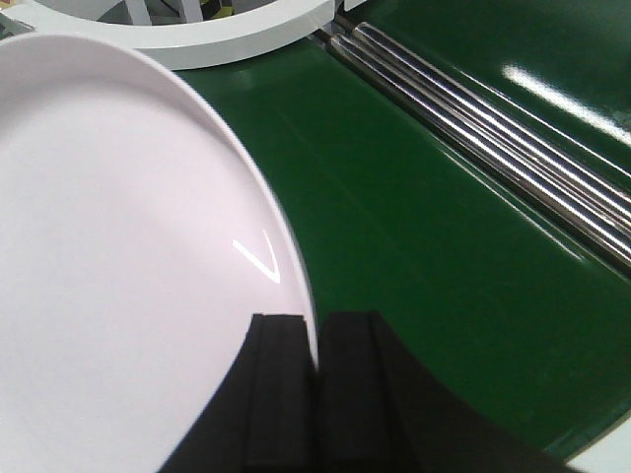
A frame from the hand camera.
The estimated distance from the point at (522, 31) to the pink plate at (119, 246) is 60 centimeters.
Measured in 3D, the distance from the point at (620, 147) to the point at (257, 222) is 49 centimeters.
Along the camera's viewing axis, the point at (175, 218) is 16 centimeters out.
When the pink plate at (119, 246) and the point at (483, 373) are compared by distance to the camera, the closer is the pink plate at (119, 246).
The z-distance from the camera to the point at (257, 222) is 15 centimeters.
The distance of the point at (21, 104) from the point at (175, 218) is about 7 centimeters.
When the point at (548, 341) and the point at (21, 104) are compared by camera distance, the farther is the point at (548, 341).
